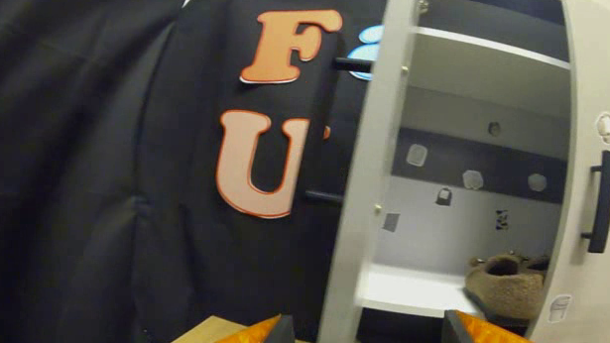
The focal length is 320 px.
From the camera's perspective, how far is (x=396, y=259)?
0.663m

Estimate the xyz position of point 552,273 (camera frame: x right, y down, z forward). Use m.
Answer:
(0.320, 0.157, 0.304)

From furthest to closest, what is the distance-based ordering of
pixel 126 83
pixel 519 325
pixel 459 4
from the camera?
pixel 126 83 → pixel 459 4 → pixel 519 325

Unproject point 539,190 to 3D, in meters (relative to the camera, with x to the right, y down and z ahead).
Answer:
(0.534, 0.052, 0.585)

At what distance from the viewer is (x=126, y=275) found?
2.671 ft

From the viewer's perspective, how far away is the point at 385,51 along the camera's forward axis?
0.478 ft

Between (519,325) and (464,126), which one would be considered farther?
(464,126)

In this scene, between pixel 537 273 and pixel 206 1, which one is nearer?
pixel 537 273

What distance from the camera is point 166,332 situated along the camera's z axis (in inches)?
35.34

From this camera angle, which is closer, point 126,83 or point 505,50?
point 505,50

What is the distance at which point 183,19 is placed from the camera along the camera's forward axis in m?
0.902

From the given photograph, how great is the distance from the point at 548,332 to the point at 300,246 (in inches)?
26.64

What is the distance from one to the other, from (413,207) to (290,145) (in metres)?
0.395

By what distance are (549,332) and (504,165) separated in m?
0.441

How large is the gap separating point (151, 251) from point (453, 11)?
110.5 centimetres

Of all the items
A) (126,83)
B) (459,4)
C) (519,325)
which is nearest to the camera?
(519,325)

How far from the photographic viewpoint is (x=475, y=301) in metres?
0.408

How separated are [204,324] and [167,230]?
1.135 ft

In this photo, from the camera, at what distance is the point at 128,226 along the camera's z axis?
0.821 meters

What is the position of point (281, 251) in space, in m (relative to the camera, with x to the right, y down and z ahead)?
(-0.075, 0.259, 0.888)

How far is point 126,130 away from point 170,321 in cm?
71.0

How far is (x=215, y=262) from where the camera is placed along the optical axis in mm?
944

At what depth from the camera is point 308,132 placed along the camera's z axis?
85.7cm
